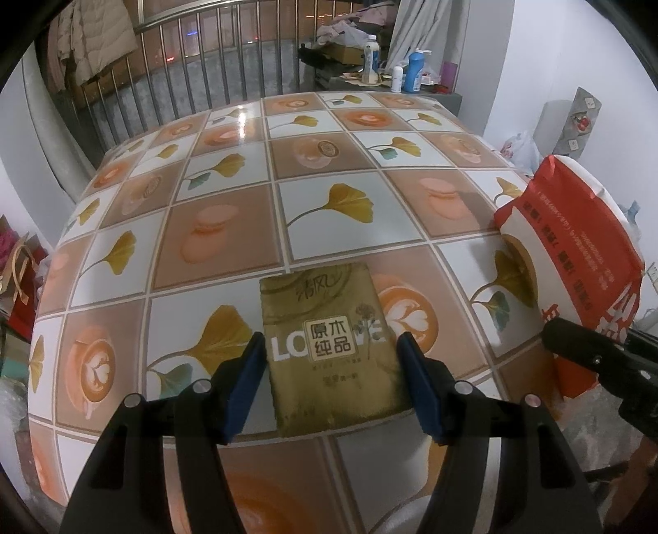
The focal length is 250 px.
Could you work out the distance between the tiled table @ (230,230) and the gold tissue pack @ (333,349) in mm? No need to be exact.
120 mm

If I'm looking through this camera, how far away is the tiled table @ (230,230) in mm? No need to be exact.
170 mm

Could you work out the distance between the point at (230,235) and the point at (345,390) in mm? No need to be exact.
130 mm

Check which of the gold tissue pack @ (333,349) and the point at (493,323) is farther from the camera.
the point at (493,323)

How far is the point at (378,61) from where the picture was taken in mm? No need to be exact.
681 mm

For this image, determine the depth of the point at (230,235). Answer in mm. No need to be exact.
167 mm

What's the range from the camera to the point at (345,390) in mm? No need to be exact.
88 mm

